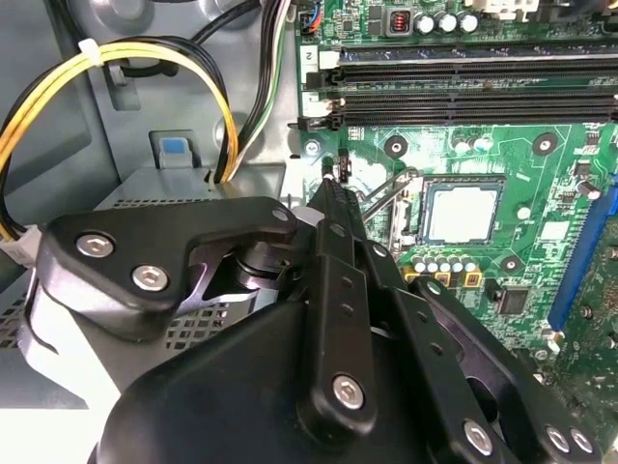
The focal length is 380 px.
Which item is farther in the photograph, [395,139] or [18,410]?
[395,139]

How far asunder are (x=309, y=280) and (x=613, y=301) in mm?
189

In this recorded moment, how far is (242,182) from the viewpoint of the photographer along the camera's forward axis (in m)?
0.198

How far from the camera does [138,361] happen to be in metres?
0.066

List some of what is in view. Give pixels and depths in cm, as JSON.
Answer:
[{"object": "point", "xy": [331, 187], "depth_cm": 16.1}, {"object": "thin metal lever", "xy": [381, 196], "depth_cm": 21.2}]

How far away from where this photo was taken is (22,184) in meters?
0.154

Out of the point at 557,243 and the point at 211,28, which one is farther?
the point at 557,243

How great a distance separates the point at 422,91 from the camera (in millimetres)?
180

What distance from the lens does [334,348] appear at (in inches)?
2.75

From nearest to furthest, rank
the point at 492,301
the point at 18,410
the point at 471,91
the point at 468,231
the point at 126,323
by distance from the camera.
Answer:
the point at 126,323
the point at 18,410
the point at 471,91
the point at 468,231
the point at 492,301

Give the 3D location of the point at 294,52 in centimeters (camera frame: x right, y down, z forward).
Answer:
(-0.6, -8.5, 18.2)

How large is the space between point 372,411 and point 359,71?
15.1cm

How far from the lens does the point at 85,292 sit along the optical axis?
0.215ft

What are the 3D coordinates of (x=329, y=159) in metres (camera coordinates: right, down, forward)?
(0.011, -0.038, 0.203)

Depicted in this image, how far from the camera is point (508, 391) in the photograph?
0.295 feet

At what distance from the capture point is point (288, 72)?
18.8 centimetres

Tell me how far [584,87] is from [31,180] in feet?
0.822

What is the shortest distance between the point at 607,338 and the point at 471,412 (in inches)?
7.23
